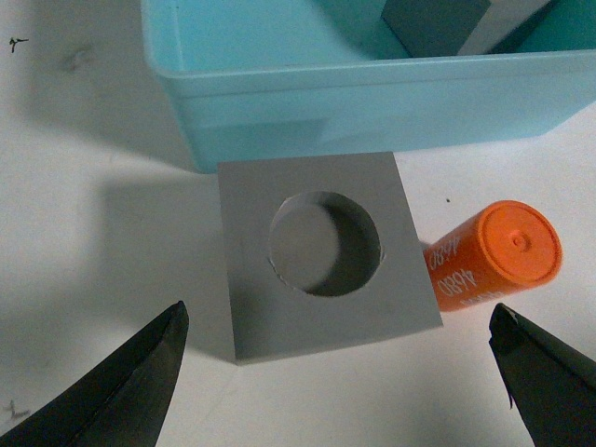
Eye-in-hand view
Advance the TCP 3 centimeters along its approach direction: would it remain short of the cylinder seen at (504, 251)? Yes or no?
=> Yes
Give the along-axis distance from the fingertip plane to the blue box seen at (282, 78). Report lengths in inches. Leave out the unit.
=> 4.4
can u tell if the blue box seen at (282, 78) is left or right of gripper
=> left
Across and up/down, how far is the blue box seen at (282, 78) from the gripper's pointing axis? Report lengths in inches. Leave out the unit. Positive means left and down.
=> 0.6, -1.7
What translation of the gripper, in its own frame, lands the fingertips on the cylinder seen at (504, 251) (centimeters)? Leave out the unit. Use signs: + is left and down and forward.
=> -9.1, 2.9, 7.1
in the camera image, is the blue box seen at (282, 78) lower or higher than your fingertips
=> Higher
